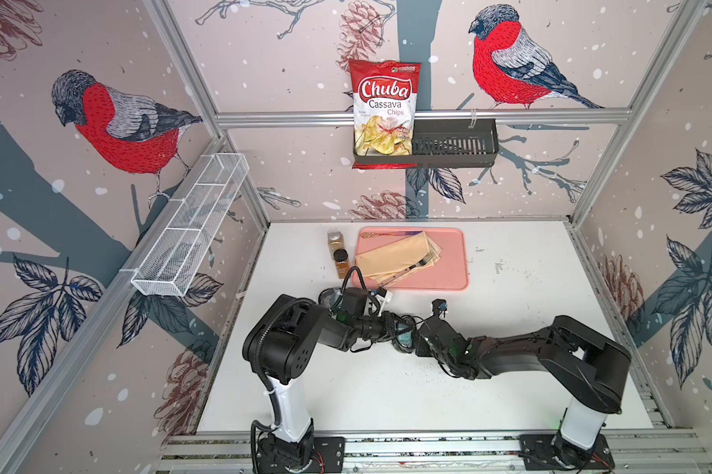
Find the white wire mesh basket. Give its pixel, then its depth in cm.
(215, 179), 91.0 cm
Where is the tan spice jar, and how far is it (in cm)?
(335, 239), 104.8 cm
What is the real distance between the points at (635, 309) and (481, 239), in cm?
50.2
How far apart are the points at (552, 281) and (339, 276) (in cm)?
69.0
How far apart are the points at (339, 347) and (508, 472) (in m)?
0.467
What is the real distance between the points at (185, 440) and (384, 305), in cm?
57.1
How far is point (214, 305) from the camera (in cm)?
97.4
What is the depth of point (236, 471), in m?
0.731
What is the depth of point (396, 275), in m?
1.058
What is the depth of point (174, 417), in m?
0.794
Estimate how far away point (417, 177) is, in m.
1.151
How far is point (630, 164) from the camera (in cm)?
100.6
